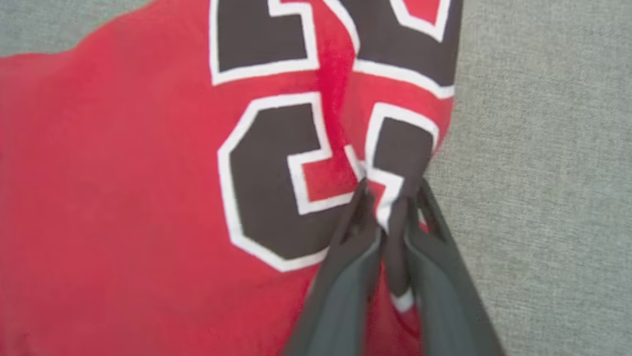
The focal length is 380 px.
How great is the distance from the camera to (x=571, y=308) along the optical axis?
15.7cm

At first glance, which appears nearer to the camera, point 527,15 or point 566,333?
point 566,333

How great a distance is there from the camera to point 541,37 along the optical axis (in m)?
0.18

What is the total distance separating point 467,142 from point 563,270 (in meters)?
0.07

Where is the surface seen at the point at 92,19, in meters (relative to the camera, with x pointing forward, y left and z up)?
(0.211, 0.115, 0.082)

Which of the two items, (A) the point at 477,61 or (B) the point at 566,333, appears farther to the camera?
(A) the point at 477,61

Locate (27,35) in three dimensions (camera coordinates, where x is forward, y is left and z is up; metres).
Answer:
(0.214, 0.149, 0.074)

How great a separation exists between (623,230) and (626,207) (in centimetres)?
1.1

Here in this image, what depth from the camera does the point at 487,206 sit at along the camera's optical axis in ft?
0.55

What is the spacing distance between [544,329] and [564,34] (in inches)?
5.77

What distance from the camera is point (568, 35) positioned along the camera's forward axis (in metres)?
0.18

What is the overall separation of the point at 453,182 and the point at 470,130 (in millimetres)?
27

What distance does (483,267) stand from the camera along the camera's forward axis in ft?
0.54

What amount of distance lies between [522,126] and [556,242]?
57mm

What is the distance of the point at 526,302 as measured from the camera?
0.524ft

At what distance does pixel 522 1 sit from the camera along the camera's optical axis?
18.7 cm

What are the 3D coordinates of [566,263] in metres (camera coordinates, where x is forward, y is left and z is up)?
(0.160, -0.112, -0.039)

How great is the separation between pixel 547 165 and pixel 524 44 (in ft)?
0.21

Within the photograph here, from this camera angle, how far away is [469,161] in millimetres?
173

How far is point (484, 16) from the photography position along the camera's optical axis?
0.19 m
